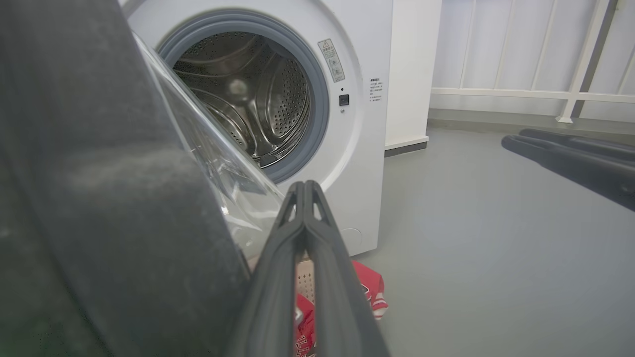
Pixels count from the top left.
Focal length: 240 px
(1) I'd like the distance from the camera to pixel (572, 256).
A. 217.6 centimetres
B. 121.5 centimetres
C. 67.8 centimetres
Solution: C.
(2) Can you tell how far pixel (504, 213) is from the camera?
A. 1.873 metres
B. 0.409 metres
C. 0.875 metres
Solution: C.
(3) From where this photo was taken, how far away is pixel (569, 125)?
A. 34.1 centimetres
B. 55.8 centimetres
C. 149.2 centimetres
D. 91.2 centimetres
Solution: C.
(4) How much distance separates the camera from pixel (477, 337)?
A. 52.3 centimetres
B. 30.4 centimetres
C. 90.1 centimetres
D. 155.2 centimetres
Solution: A.
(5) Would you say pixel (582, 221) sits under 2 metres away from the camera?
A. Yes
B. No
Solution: A.
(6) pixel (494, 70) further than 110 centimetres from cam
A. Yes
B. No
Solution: A.
